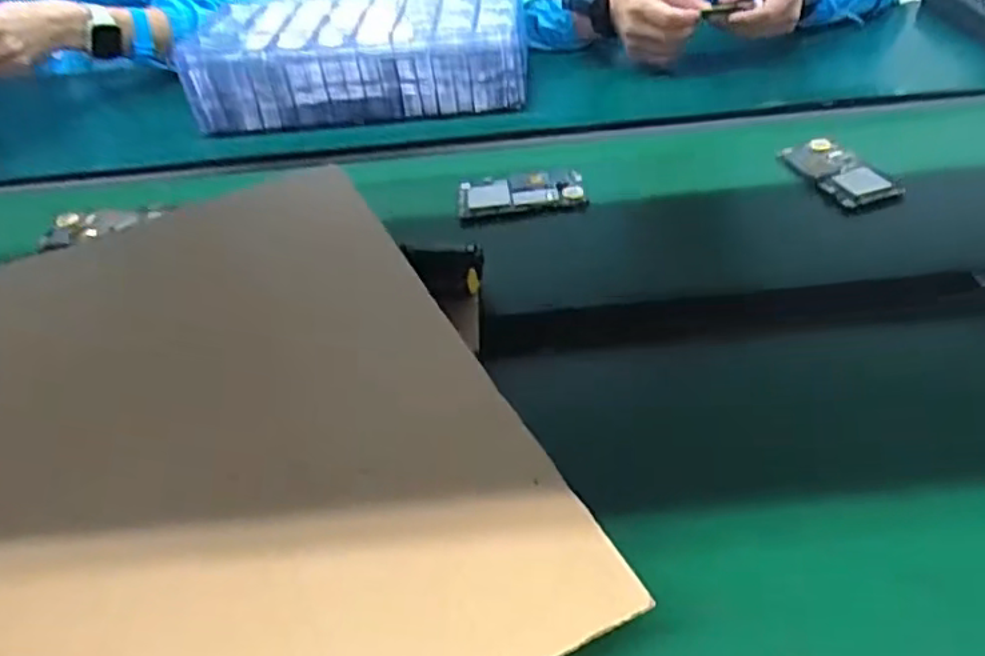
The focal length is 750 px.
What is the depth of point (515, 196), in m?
0.729
